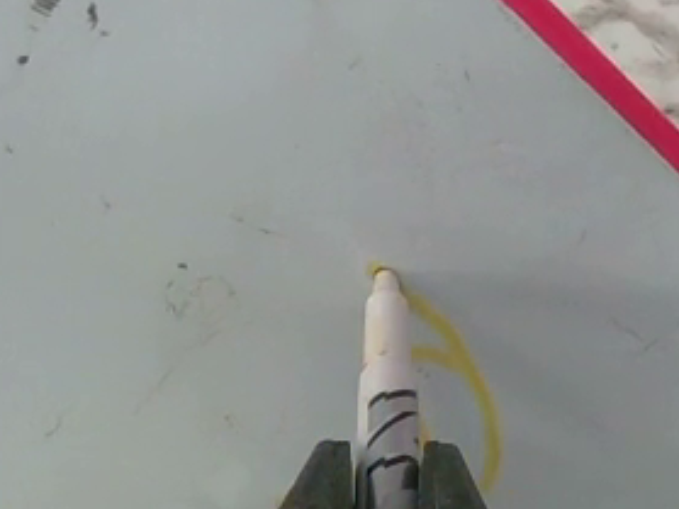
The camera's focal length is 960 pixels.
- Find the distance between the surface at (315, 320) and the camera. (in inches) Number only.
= 7.2
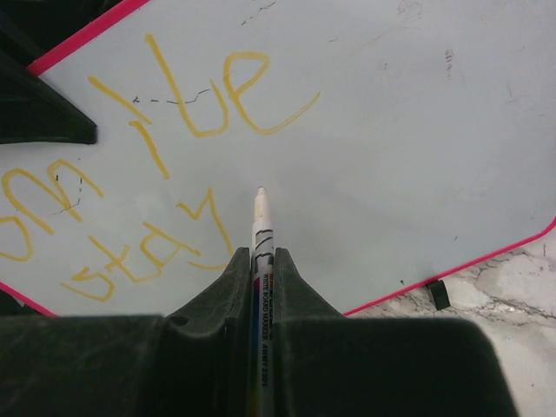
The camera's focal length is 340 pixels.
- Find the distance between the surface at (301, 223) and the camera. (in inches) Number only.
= 10.1
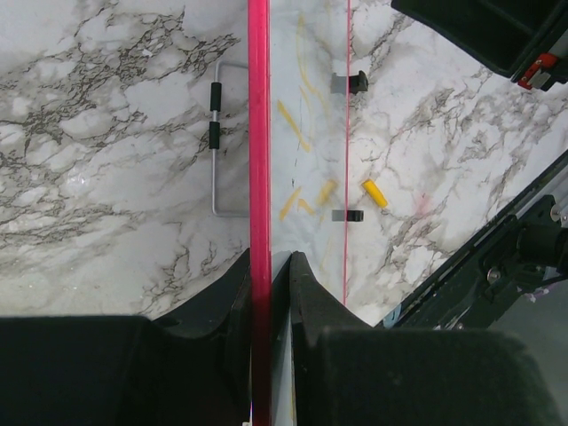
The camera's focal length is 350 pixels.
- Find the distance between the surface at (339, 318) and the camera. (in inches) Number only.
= 3.1
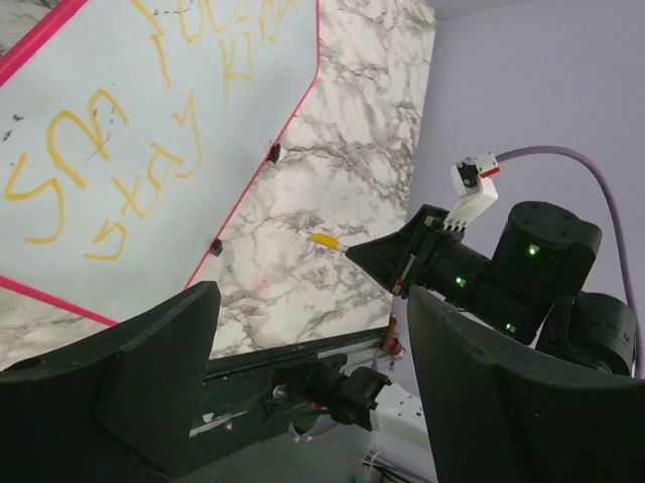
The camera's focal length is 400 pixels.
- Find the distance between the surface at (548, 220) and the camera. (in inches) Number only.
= 12.5
